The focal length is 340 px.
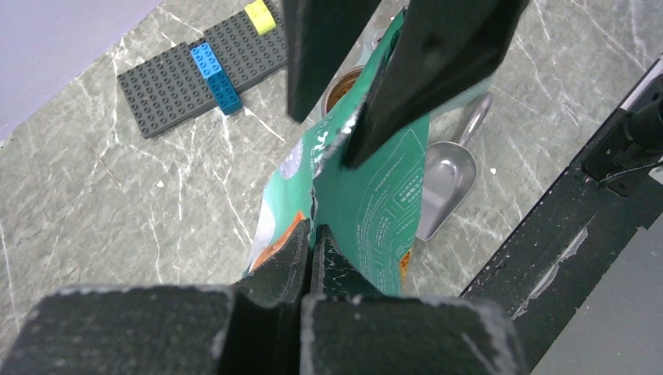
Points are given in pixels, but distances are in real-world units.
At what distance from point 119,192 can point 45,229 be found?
12.6cm

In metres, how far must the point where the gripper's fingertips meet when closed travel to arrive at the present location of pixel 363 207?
0.060

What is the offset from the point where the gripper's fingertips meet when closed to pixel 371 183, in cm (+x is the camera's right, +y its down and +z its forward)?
(3.1, -2.1, 5.4)

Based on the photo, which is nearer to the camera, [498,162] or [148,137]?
[498,162]

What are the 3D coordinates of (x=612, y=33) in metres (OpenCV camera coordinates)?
(0.446, -0.247, 0.528)

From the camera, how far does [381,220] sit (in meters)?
0.233

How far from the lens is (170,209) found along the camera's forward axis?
0.512m

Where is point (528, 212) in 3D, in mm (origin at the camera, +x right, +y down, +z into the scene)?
(277, 33, 470)

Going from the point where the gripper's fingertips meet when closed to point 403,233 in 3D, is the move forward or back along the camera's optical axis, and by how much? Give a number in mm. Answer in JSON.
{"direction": "forward", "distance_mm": 129}

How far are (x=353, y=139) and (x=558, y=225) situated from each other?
44.6cm

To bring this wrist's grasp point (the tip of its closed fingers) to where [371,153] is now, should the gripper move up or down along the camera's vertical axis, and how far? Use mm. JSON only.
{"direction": "up", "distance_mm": 33}

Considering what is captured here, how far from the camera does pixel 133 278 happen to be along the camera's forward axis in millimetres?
490

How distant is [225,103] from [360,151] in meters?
0.426

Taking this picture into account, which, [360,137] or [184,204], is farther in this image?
[184,204]

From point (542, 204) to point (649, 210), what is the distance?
13.6 cm

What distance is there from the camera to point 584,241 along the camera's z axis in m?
0.451

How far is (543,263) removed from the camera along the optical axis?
0.450 metres

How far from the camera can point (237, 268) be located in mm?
482

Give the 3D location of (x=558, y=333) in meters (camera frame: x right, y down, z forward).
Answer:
(0.290, 0.183, 0.425)

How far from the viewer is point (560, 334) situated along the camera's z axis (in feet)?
1.397

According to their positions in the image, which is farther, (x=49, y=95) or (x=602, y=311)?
(x=49, y=95)

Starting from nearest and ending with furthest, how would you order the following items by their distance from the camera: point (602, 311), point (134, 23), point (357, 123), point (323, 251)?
point (323, 251) < point (357, 123) < point (602, 311) < point (134, 23)

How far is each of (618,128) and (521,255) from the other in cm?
23.7

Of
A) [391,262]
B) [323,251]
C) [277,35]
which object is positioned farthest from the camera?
[277,35]

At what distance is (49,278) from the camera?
500mm

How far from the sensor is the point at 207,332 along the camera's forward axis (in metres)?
0.032

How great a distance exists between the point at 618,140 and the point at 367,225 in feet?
1.556
